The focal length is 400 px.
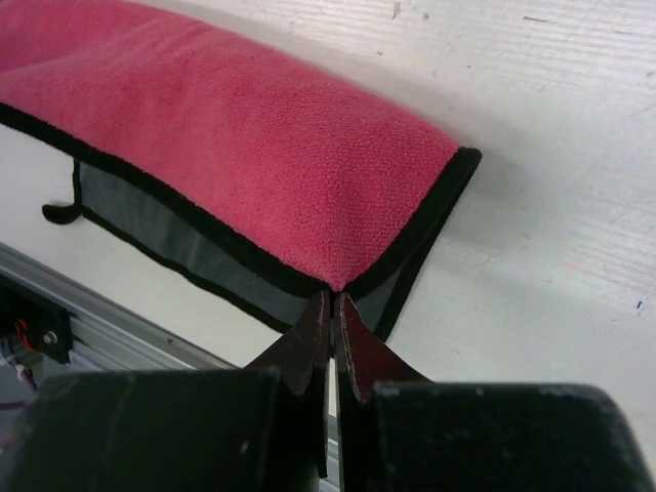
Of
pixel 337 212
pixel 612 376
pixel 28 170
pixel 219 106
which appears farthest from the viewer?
pixel 28 170

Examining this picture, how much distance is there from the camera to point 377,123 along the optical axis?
0.574 ft

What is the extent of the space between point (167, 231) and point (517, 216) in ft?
0.804

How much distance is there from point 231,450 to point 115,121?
8.30 inches

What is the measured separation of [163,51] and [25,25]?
0.107 metres

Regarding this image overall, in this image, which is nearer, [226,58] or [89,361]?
[226,58]

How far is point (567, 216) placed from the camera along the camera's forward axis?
19.4 centimetres

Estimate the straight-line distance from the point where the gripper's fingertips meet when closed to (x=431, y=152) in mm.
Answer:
76

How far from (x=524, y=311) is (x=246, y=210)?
156mm

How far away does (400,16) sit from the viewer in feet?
0.641

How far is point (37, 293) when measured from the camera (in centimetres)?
42.0

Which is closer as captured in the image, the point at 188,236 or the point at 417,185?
the point at 417,185

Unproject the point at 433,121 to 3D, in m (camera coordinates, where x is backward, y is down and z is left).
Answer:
(-0.205, -0.067, -0.049)

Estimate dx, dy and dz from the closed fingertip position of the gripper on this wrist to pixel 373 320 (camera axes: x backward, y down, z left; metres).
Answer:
(-0.105, 0.025, -0.025)

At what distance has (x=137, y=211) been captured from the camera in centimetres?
31.7

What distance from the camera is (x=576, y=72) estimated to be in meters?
0.174

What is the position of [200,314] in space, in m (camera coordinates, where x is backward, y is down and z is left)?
(-0.330, 0.051, 0.111)

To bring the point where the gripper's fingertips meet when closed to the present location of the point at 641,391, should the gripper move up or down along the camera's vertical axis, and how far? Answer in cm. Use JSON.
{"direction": "down", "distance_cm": 5.4}

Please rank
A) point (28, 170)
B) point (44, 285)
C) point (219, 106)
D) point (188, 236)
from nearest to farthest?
point (219, 106)
point (188, 236)
point (28, 170)
point (44, 285)

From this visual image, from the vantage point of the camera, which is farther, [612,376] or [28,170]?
[28,170]

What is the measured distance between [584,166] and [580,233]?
0.032m

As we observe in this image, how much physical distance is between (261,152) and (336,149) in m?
0.033

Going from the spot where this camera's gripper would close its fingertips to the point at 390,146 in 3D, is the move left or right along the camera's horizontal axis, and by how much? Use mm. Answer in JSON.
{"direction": "right", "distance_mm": 24}

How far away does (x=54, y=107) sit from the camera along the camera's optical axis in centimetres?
19.9

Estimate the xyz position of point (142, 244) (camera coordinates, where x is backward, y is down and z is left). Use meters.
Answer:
(-0.328, -0.007, 0.158)

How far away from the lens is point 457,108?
0.199 m

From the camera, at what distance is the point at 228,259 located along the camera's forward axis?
292mm
